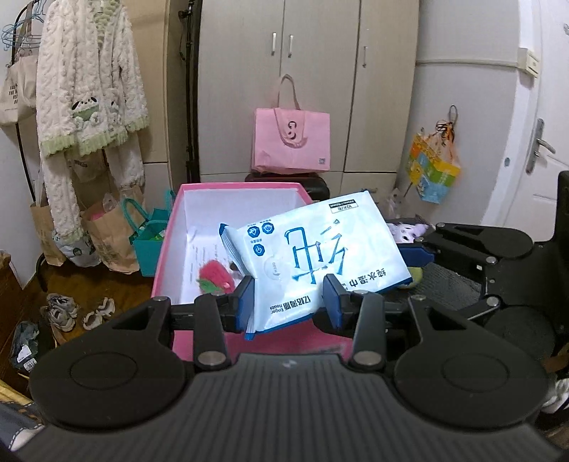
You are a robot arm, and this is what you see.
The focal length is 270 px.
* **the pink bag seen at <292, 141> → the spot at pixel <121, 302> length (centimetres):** 107
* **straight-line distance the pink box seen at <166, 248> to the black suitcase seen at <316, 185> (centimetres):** 87
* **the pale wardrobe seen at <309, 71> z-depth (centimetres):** 101
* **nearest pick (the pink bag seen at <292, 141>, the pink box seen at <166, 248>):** pink box
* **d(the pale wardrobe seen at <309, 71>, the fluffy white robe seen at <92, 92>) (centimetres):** 86
